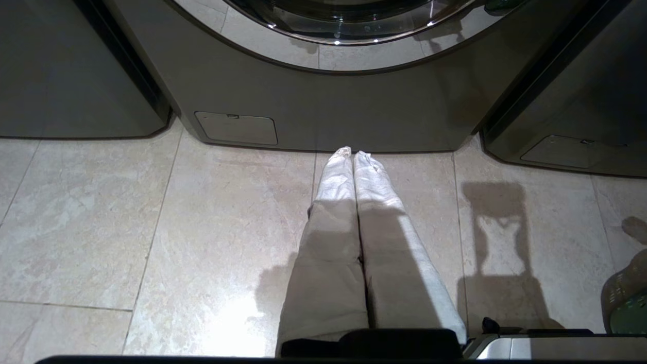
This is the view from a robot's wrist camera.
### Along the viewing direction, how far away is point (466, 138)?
around 0.758 meters

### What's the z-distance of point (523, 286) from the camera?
around 0.708 meters

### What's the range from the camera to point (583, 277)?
around 0.718 meters

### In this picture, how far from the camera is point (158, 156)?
around 0.804 meters

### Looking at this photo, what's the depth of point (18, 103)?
around 0.669 meters

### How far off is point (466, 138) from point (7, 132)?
around 1.038 meters

